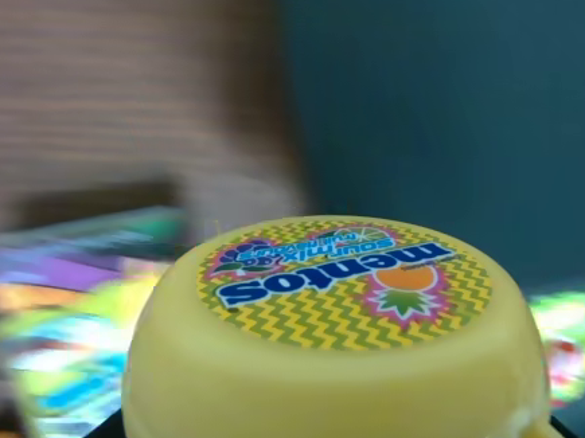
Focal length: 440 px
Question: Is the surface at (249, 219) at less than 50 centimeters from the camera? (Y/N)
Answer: Y

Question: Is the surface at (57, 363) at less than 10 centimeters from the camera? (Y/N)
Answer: N

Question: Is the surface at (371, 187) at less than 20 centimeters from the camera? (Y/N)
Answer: Y

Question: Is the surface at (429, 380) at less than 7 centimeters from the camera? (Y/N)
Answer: Y

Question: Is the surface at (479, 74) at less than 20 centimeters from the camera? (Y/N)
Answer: Y

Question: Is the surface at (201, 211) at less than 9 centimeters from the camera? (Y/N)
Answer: N

